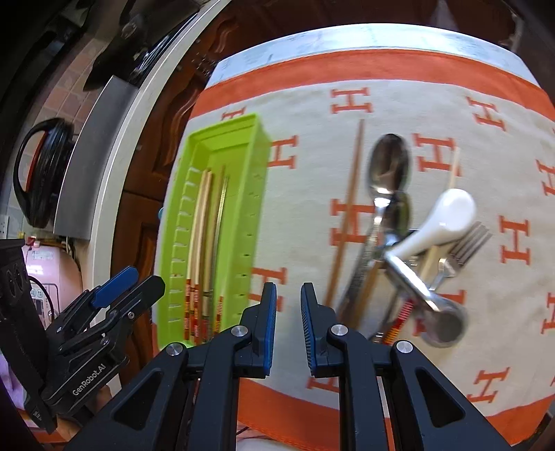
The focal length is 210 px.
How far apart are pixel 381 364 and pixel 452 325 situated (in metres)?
0.110

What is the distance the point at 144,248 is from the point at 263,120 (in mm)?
353

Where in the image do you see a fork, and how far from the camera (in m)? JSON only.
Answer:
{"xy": [468, 243], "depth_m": 0.135}

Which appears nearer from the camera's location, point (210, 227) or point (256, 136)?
point (256, 136)

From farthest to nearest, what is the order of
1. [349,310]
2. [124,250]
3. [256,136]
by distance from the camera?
[124,250] > [256,136] > [349,310]

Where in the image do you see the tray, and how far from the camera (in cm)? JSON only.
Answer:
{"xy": [258, 194], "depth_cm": 22.0}

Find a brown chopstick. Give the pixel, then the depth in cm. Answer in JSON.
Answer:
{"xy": [347, 215], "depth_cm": 19.0}

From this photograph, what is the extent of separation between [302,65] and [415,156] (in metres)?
0.217

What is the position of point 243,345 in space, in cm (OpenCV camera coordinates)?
(-1.6, 4.1, 7.3)

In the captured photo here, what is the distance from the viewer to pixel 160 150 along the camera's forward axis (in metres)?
0.382

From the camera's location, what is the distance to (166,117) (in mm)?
370

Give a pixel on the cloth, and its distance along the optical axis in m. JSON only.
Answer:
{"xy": [434, 101], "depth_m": 0.158}

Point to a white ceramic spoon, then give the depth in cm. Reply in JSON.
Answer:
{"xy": [441, 219], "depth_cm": 13.8}

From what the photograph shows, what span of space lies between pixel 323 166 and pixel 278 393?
0.250 metres

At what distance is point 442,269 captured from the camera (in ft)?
0.482

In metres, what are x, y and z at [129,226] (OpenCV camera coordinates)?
(-0.314, -0.023, 0.340)

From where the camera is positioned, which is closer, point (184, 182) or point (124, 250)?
point (184, 182)

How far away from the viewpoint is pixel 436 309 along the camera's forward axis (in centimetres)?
12.4

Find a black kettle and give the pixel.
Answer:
(38,173)

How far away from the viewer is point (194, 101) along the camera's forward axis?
0.430 meters

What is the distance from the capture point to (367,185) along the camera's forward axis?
18.5cm

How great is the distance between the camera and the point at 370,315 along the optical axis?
16.9cm

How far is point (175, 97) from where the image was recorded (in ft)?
1.223
